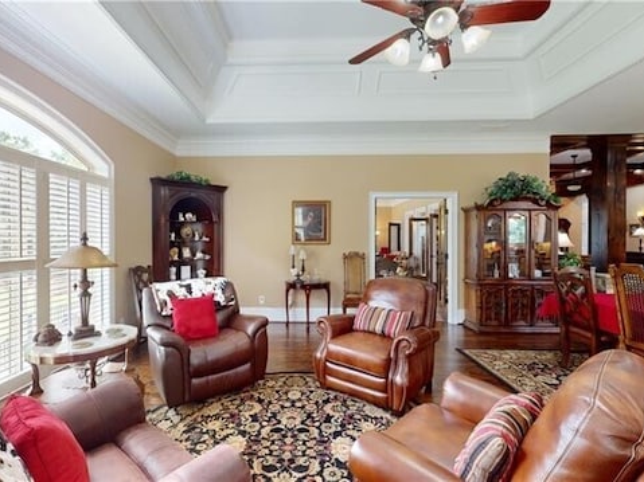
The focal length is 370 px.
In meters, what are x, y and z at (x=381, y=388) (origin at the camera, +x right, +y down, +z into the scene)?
(0.45, 1.14, 2.88)

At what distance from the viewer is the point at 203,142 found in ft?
18.6

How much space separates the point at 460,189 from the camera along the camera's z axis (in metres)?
5.82

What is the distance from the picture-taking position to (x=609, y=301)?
3632mm

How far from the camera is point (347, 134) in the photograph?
18.2 ft

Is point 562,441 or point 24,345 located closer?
point 562,441

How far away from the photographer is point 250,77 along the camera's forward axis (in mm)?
4567

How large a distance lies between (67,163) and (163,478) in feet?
10.9

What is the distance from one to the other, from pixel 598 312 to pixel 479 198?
260cm

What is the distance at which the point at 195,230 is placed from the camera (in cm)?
563

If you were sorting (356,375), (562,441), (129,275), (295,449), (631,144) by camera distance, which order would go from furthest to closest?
(631,144)
(129,275)
(356,375)
(295,449)
(562,441)

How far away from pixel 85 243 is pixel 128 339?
2.50ft

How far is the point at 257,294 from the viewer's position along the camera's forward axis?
584 cm

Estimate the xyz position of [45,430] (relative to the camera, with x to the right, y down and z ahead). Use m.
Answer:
(-0.83, 0.57, 1.05)

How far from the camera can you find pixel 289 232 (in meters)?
5.84

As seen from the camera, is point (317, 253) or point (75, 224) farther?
point (317, 253)

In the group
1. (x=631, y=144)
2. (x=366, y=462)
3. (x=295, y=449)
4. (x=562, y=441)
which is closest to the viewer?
(x=562, y=441)

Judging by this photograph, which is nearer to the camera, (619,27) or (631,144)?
(619,27)

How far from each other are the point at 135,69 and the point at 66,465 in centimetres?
324

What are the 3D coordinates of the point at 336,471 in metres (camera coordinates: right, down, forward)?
(0.08, 1.34, 2.15)

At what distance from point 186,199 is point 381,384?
13.5 ft

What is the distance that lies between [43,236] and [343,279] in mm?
4030

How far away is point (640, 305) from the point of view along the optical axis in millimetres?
3034
